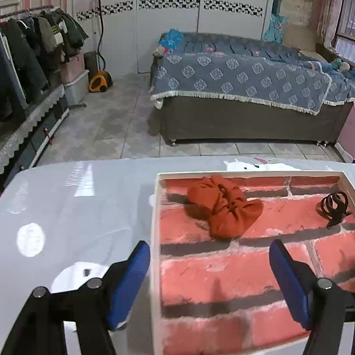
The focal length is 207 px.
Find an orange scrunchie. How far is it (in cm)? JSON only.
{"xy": [225, 207], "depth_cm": 26.1}
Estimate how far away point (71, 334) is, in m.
0.152
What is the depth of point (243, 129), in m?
1.575
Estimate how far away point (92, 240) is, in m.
0.238
